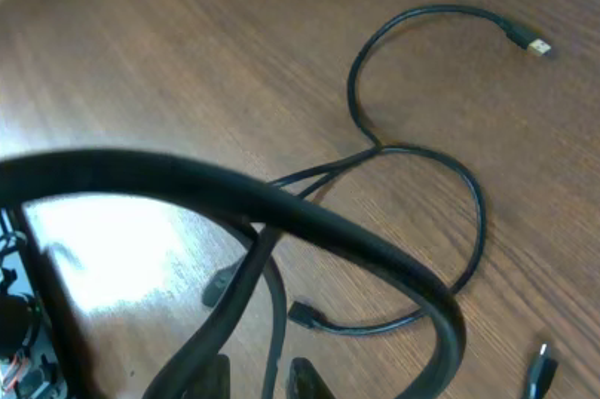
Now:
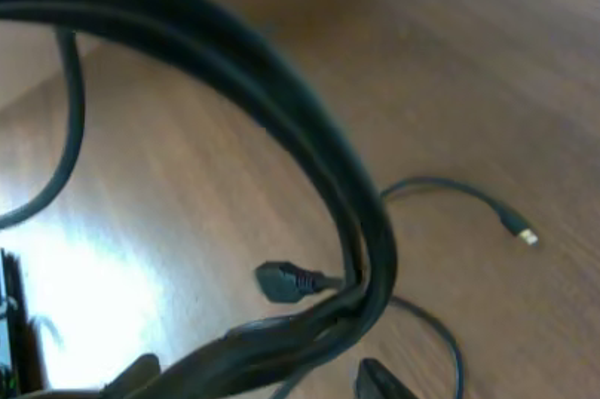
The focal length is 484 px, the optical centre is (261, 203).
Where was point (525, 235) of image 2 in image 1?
[535, 45]
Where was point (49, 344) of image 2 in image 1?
[66, 267]
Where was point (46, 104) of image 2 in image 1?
[4, 29]
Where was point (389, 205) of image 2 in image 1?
[383, 48]
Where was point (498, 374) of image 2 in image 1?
[521, 197]
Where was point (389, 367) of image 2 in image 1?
[404, 215]
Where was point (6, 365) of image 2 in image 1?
[28, 293]
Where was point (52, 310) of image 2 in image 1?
[63, 235]
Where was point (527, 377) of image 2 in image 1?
[553, 193]
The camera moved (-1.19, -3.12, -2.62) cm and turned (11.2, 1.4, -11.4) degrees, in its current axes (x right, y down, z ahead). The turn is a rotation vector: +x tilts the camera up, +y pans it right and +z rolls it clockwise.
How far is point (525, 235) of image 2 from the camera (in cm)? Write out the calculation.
Match in image 1: (535, 45)
Lens distortion: small
With the camera's turn undone = (535, 45) rotated by (-11.2, -1.4, 11.4) degrees = (527, 198)
Shift in y = 198 - 235 = -37 px
Pixels from centre = 198 - 203 = -5 px
Depth = (focal length * move down - pixels from centre * move ahead) / shift = (484 * (-3.12) - (-5) * (-2.62)) / (-37) = (-1510.08 - 13.1) / (-37) = -1523.18 / (-37) = 41.2 cm
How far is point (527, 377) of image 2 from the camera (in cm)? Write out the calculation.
Match in image 1: (553, 193)
Lens distortion: small
With the camera's turn undone = (553, 193) rotated by (-11.2, -1.4, 11.4) degrees = (531, 345)
Shift in y = 345 - 377 = -32 px
Pixels from centre = 345 - 203 = 142 px
Depth = (focal length * move down - pixels from centre * move ahead) / shift = (484 * (-3.12) - 142 * (-2.62)) / (-32) = (-1510.08 - (-372.04)) / (-32) = -1138.04 / (-32) = 35.6 cm
